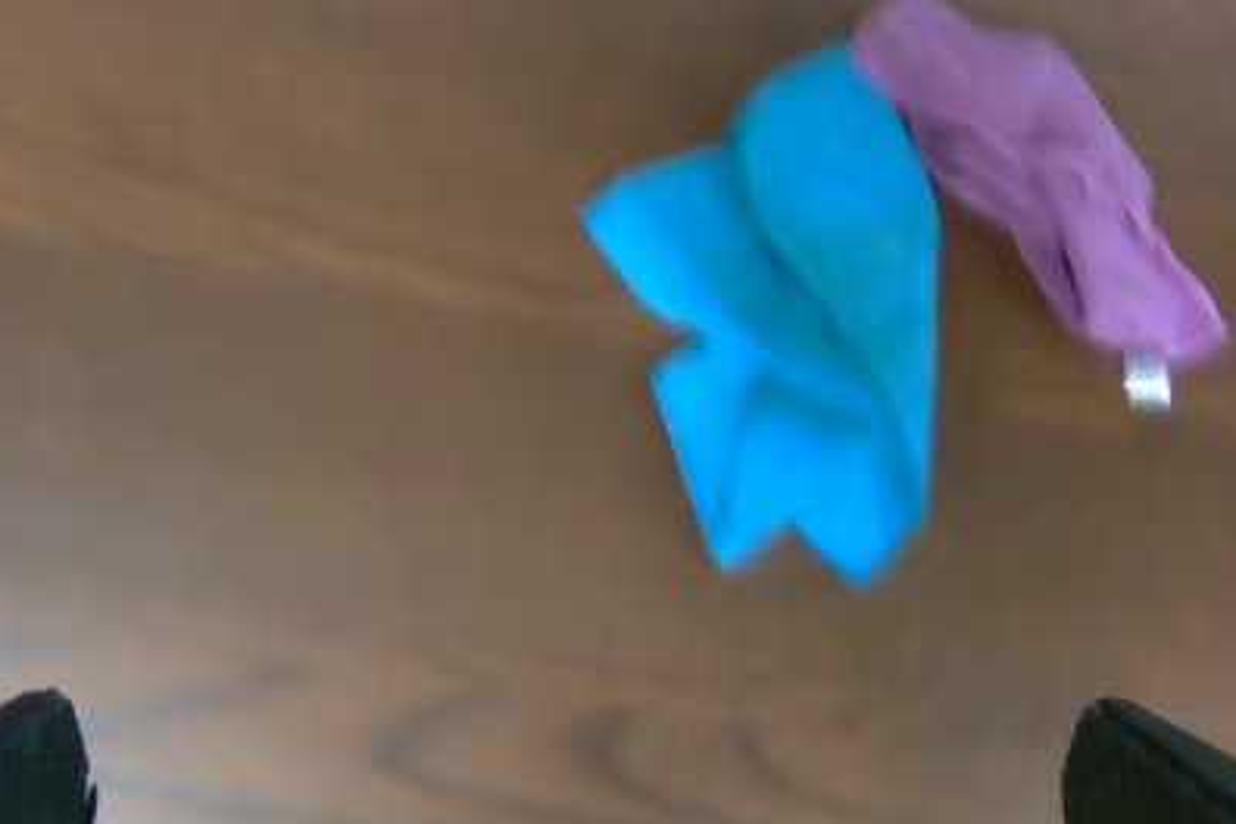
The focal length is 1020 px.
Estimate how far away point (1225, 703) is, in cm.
55.9
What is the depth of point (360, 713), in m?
0.455
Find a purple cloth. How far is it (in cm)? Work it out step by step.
Position in the image: (1025, 151)
Opposite edges: (990, 216), (1116, 129)
Size in the image = √((1116 - 990)² + (216 - 129)²) = 153 px
Real size ≈ 8.0 cm
Distance = focal length × real size / size in the image = 1020 × 8.0 / 153 = 53.3 cm
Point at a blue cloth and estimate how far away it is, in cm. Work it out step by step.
Position in the image: (769, 235)
Opposite edges: (730, 130), (892, 560)
Size in the image = √((892 - 730)² + (560 - 130)²) = 460 px
Real size ≈ 24.0 cm
Distance = focal length × real size / size in the image = 1020 × 24.0 / 460 = 53.2 cm
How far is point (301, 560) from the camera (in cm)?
46.3
